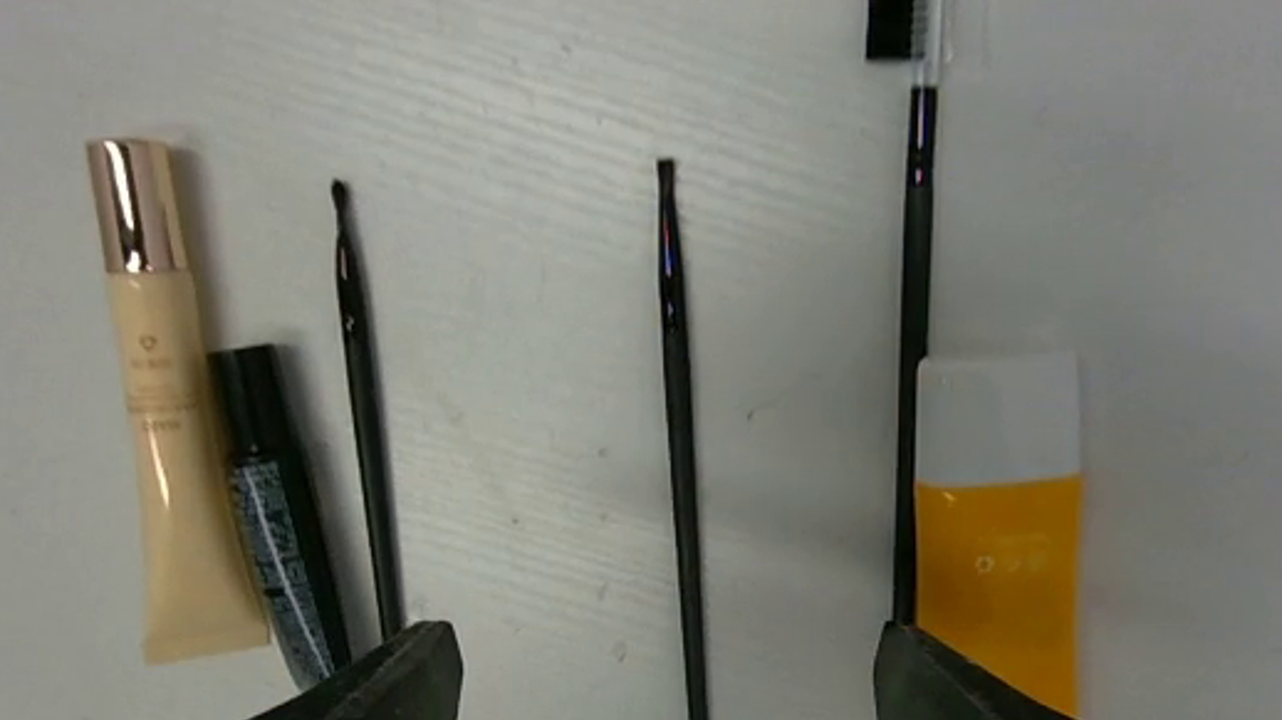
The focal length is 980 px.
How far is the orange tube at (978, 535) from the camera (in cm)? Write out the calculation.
Real span ~ 3.4 cm
Opposite edges: (916, 535), (1080, 535)
Span in pixels = 1080 - 916 = 164 px
Distance from the camera = focal length * real span / span in pixels = 980 * 3.4 / 164 = 20.3 cm
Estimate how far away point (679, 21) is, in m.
0.21
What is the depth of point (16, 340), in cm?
24.2
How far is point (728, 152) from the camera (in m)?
0.21
